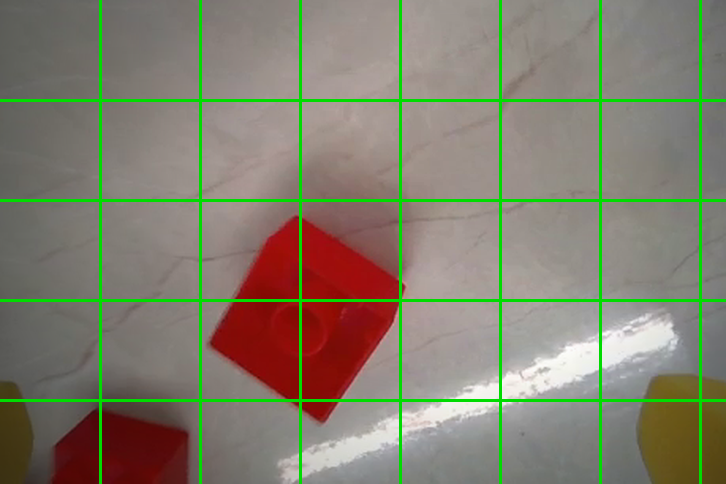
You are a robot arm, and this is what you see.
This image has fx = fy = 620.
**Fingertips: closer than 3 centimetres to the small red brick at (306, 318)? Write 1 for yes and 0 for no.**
0

